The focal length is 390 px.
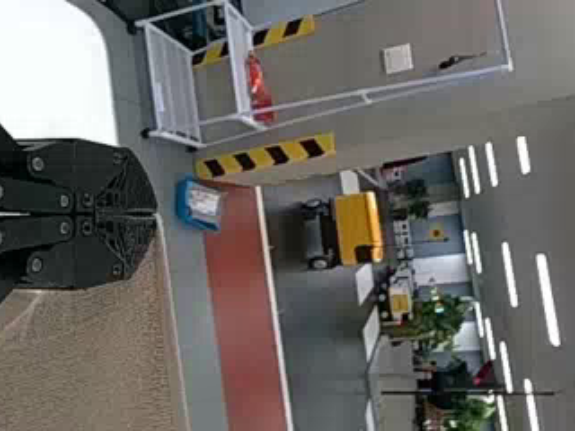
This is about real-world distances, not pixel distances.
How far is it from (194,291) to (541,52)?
194.3 centimetres

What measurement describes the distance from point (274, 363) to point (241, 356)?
21.50 inches

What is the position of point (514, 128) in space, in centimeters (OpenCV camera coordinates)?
(121.7, -46.7, 207.1)

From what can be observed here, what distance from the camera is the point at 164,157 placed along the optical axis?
6.408 ft

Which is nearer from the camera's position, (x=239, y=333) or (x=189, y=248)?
(x=189, y=248)

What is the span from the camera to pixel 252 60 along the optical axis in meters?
1.835

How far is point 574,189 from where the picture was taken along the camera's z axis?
4003 millimetres

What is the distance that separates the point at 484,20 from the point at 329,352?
3.621 m

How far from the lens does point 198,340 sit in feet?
6.588

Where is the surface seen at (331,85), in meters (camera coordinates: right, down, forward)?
(0.220, -0.649, 1.934)

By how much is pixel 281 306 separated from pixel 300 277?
0.628 meters

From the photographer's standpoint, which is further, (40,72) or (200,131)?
(200,131)

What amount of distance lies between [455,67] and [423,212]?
31.086 feet

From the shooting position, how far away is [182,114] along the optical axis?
2016mm

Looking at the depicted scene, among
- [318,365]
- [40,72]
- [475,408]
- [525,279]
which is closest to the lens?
[40,72]

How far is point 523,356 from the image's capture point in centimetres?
754.0

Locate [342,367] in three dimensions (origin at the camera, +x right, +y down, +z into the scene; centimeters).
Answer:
(67.5, 186.9, 478.5)

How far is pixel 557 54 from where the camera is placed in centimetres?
160.7

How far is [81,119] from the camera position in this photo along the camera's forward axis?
1.472 feet

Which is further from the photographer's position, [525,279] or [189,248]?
[525,279]

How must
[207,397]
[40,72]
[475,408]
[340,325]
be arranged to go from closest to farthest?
[40,72], [207,397], [340,325], [475,408]

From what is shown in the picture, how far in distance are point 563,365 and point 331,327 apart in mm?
3362

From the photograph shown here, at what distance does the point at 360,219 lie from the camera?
12.853 ft
